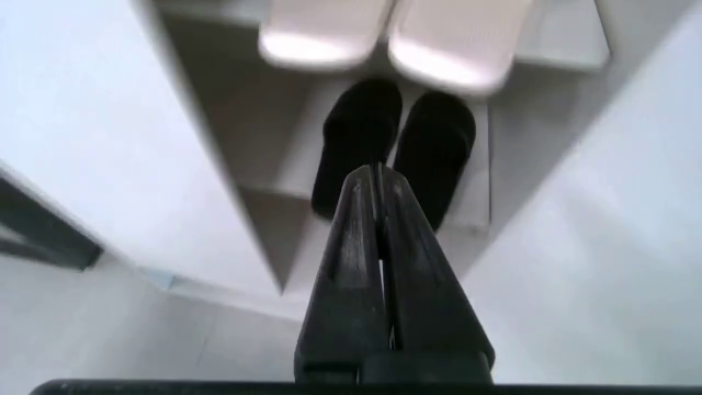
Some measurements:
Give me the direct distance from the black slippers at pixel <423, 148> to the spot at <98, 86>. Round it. 13 inches
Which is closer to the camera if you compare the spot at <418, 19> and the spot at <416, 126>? the spot at <418, 19>
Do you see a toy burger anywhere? nope
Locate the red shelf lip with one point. not in view
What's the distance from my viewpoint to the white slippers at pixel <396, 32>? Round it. 9 inches
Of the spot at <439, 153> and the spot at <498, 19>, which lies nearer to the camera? the spot at <498, 19>
